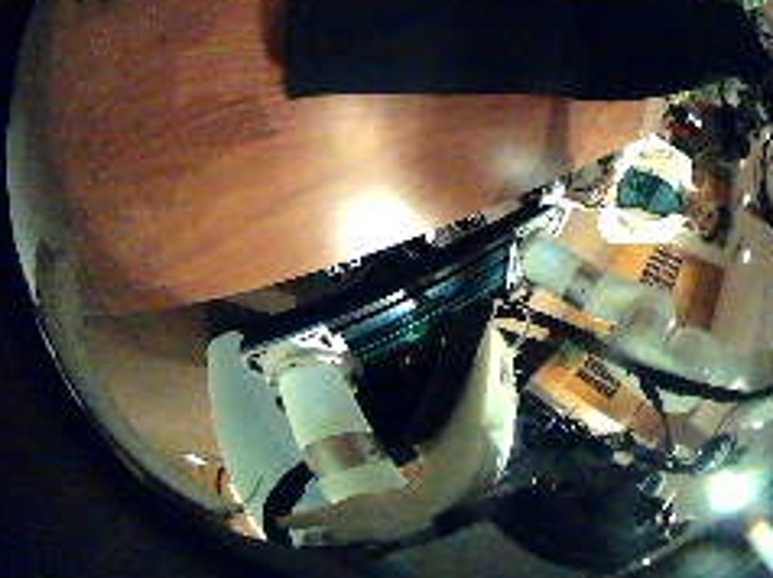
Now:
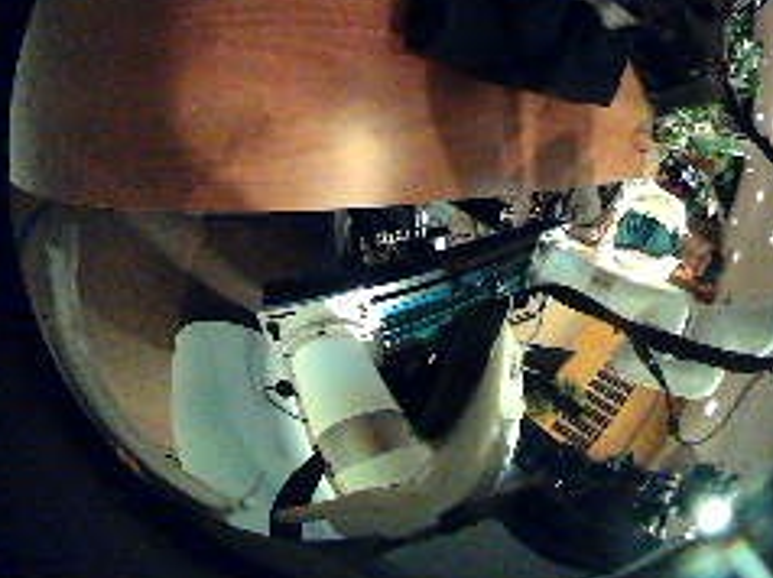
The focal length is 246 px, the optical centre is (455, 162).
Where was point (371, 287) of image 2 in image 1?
[330, 321]
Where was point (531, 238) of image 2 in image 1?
[506, 237]
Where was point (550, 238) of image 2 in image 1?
[528, 231]
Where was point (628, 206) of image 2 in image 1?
[629, 164]
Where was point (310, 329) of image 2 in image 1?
[284, 362]
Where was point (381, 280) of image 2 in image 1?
[340, 312]
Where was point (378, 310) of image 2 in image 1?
[344, 336]
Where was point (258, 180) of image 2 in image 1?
[180, 282]
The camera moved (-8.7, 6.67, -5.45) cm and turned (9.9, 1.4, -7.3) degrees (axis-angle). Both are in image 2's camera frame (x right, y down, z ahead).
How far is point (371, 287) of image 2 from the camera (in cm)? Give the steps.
In image 1: (330, 321)
Lens distortion: too large to triangulate
Depth ≈ 26.4 cm
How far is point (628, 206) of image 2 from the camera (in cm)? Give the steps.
In image 1: (629, 164)
Lens distortion: too large to triangulate
Depth ≈ 107.2 cm
